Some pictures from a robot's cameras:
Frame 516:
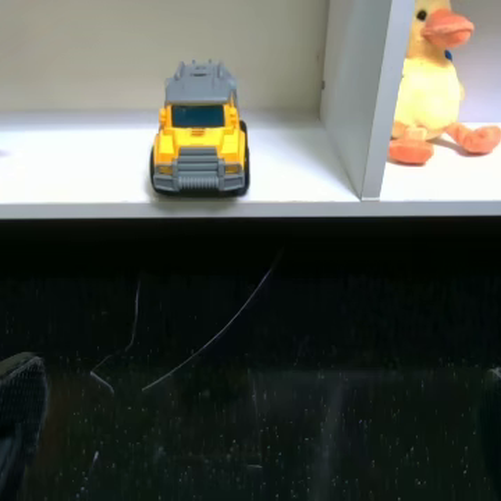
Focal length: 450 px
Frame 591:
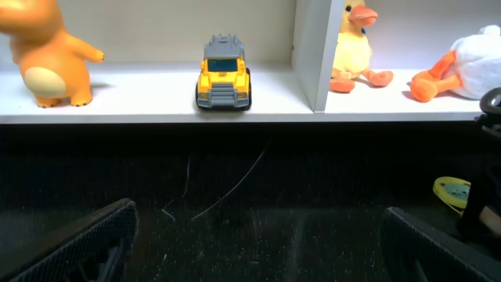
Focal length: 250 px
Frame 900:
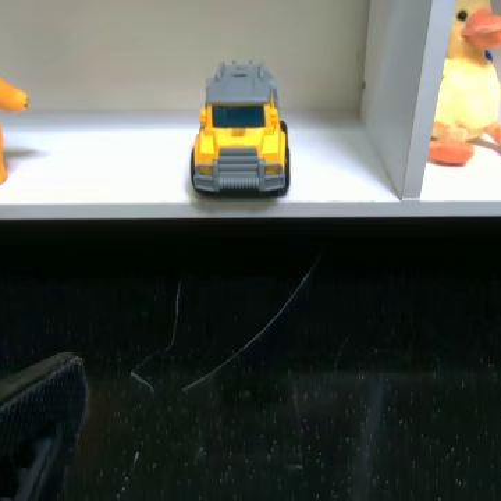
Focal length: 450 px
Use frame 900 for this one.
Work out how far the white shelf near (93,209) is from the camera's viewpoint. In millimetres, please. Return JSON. {"result_mm": 296}
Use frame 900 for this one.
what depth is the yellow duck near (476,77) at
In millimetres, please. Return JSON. {"result_mm": 337}
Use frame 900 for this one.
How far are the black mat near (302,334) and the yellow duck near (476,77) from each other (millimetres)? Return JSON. {"result_mm": 232}
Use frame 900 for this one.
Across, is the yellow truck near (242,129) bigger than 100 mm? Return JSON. {"result": false}
